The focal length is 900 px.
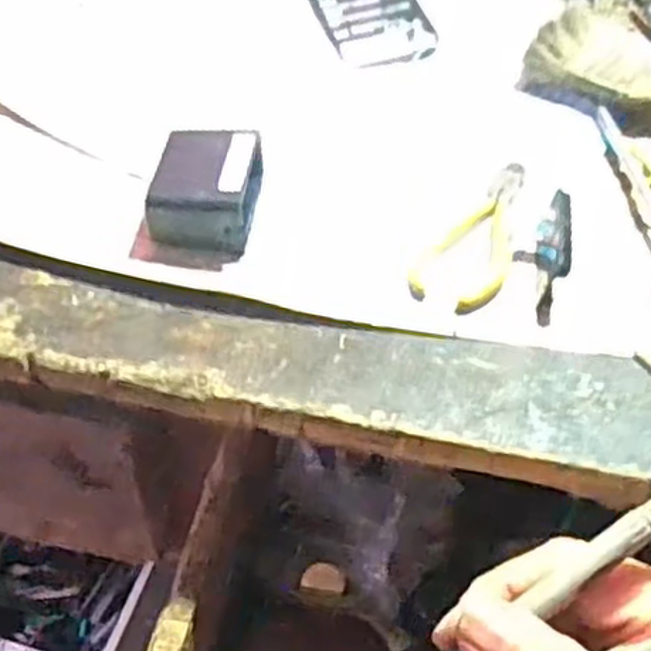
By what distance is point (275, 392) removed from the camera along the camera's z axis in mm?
339

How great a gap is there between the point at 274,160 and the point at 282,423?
14.7 cm

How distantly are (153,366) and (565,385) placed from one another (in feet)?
0.521

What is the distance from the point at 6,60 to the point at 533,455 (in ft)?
1.140

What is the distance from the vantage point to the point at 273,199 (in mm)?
415

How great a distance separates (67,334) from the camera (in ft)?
1.181

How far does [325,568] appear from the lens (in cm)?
43.4

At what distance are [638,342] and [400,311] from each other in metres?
0.096

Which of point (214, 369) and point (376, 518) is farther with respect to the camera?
point (376, 518)

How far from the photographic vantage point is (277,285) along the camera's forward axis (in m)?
0.379

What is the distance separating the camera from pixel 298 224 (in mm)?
404

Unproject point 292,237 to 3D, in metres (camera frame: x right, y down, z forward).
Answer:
(-0.014, -0.037, 0.398)

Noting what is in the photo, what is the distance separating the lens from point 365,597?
1.382ft

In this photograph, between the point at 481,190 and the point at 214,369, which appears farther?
the point at 481,190

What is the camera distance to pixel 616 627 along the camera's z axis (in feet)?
0.872

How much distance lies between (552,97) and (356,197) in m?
0.131

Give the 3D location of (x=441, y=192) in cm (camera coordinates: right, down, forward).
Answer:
(5.3, -6.0, 41.7)

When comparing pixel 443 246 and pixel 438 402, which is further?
pixel 443 246

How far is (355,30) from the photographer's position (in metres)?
0.509

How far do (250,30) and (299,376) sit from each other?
0.810ft

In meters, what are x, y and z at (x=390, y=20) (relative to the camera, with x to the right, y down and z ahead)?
(0.036, -0.166, 0.511)
